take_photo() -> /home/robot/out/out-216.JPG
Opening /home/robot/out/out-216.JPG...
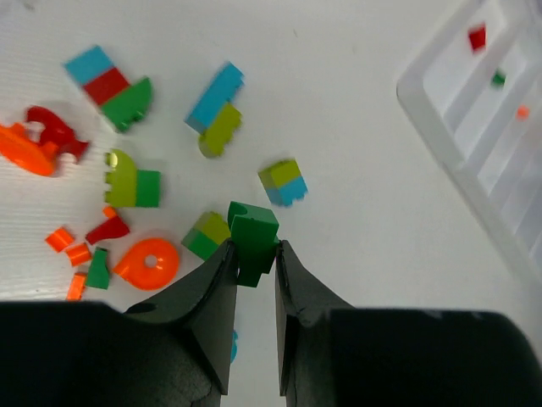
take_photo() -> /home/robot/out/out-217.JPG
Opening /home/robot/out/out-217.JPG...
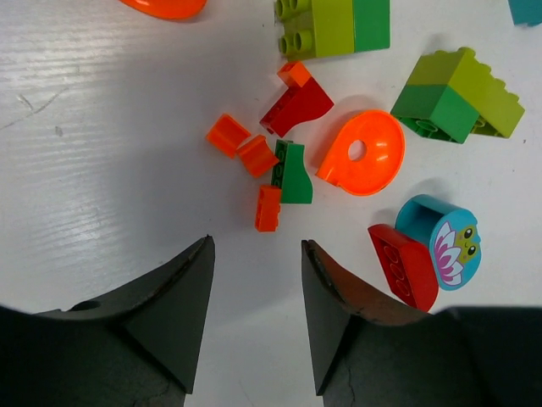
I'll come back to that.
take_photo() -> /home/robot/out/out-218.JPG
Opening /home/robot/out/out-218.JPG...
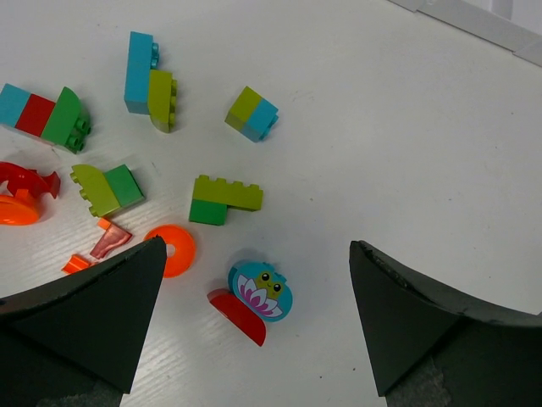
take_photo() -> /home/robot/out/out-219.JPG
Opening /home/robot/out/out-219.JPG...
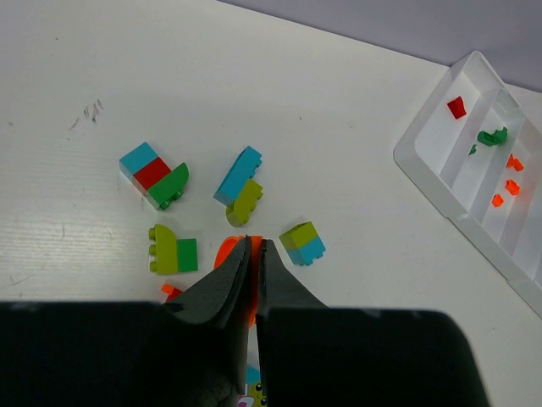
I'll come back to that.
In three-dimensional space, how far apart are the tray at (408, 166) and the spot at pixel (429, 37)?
213 millimetres.
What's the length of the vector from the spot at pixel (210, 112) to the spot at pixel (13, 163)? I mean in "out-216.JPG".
165 millimetres.
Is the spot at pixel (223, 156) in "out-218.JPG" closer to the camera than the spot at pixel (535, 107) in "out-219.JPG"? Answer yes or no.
Yes.
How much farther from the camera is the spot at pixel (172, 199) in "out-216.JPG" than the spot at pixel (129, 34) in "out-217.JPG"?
178 millimetres.
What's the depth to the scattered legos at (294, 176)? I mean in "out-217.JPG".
172 millimetres.
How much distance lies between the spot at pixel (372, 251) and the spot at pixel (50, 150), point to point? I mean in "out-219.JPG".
393 millimetres.
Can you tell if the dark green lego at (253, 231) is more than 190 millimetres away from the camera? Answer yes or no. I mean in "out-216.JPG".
No.
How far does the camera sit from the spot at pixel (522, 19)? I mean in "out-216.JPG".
498 millimetres.
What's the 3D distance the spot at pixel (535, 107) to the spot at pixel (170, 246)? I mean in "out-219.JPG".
778 millimetres.
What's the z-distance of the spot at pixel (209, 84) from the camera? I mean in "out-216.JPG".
327 millimetres.
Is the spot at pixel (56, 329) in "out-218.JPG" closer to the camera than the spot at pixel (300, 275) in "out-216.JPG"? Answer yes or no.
Yes.
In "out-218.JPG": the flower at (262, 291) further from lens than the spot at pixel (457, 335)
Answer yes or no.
Yes.
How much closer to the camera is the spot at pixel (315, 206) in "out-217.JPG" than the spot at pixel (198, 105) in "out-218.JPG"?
130 millimetres.
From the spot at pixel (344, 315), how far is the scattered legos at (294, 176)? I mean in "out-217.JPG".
111 millimetres.
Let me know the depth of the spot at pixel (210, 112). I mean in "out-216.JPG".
298 millimetres.
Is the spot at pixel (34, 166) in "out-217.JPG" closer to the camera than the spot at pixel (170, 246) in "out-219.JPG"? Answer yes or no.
Yes.
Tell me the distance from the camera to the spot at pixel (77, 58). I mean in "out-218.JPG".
305 millimetres.
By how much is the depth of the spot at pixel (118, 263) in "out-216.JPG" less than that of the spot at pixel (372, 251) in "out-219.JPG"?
147 millimetres.
